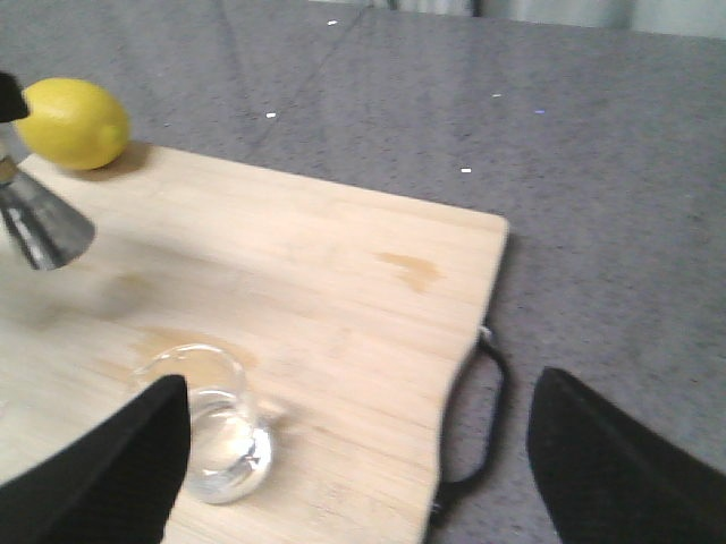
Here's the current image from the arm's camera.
fingers to the black handle at column 477, row 432 forward along the gripper's pointing direction: 13 cm
Up/down (gripper camera) from the tool axis to the black handle at column 477, row 432: Down
the black handle at column 477, row 432 sideways correction: Right 6 cm
